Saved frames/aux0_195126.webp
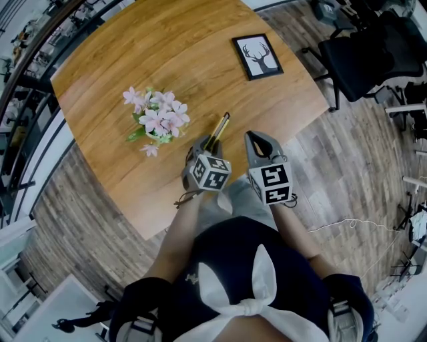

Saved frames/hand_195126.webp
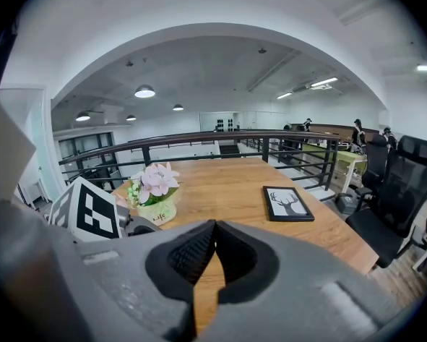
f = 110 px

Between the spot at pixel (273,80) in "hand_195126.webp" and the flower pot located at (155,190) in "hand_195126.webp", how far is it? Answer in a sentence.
A straight line from the flower pot located at (155,190) in "hand_195126.webp" to the spot at pixel (273,80) in "hand_195126.webp" would be 5.95 metres long.
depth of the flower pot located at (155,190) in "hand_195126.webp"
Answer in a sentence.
The z-distance from the camera to the flower pot located at (155,190) in "hand_195126.webp" is 0.24 metres.
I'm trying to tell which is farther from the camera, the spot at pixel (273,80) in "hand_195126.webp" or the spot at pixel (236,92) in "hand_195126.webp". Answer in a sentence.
Given the spot at pixel (273,80) in "hand_195126.webp" and the spot at pixel (236,92) in "hand_195126.webp", the farther one from the lens is the spot at pixel (236,92) in "hand_195126.webp".
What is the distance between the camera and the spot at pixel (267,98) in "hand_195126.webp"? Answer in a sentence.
The spot at pixel (267,98) in "hand_195126.webp" is at a depth of 4.90 metres.
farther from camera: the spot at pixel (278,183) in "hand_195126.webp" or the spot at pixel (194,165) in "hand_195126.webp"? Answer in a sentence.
Of the spot at pixel (278,183) in "hand_195126.webp" and the spot at pixel (194,165) in "hand_195126.webp", the more remote from the camera is the spot at pixel (194,165) in "hand_195126.webp".
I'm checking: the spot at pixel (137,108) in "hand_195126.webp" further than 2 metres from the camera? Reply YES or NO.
YES
